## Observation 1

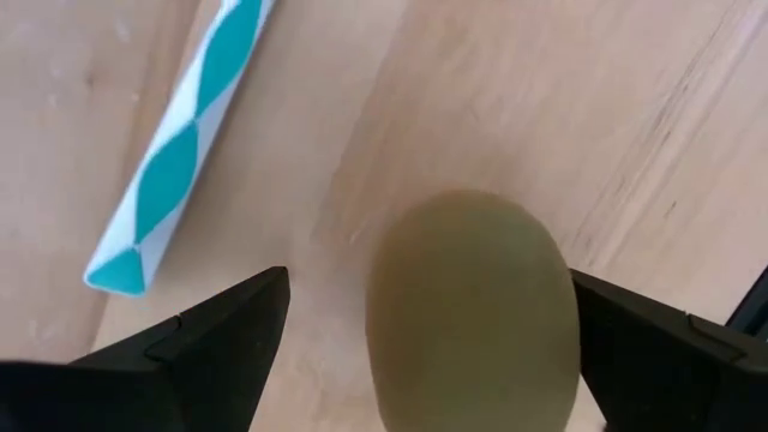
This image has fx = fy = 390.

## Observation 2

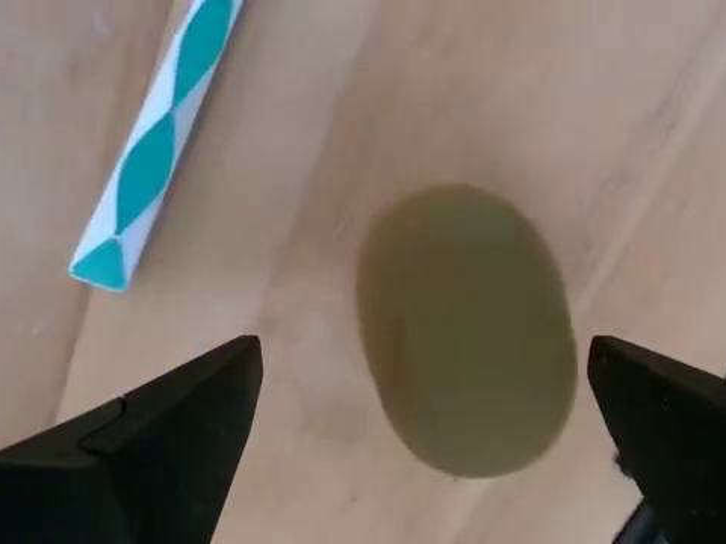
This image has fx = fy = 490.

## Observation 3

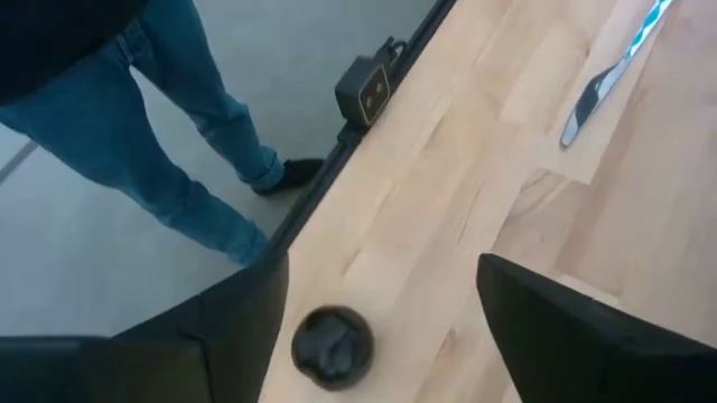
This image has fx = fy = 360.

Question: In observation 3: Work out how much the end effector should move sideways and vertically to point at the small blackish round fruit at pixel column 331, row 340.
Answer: 27 mm left; 112 mm down

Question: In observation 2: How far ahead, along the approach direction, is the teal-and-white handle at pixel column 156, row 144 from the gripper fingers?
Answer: 27 mm

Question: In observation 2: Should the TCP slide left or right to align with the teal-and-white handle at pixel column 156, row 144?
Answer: left

